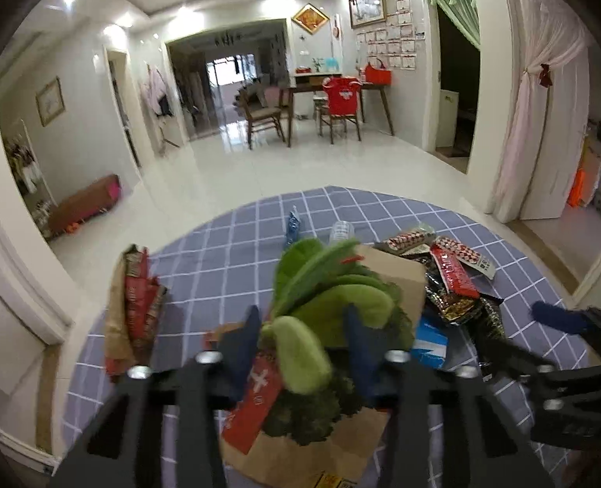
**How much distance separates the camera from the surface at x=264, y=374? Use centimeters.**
10 centimeters

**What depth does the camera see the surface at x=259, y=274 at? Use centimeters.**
24 centimeters

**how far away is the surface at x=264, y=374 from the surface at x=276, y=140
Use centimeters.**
313 centimeters

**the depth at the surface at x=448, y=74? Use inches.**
69 inches

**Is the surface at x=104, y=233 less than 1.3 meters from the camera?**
No

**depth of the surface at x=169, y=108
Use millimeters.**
3044 millimeters

